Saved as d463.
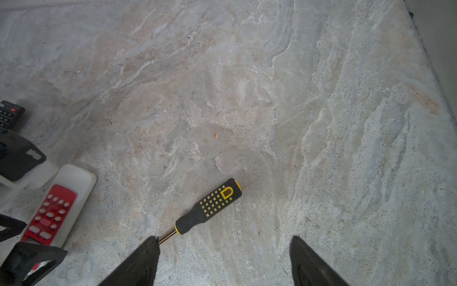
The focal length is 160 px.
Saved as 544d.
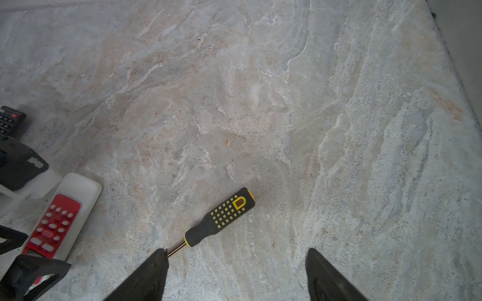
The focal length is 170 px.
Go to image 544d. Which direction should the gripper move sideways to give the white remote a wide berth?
right
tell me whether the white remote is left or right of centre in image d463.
left
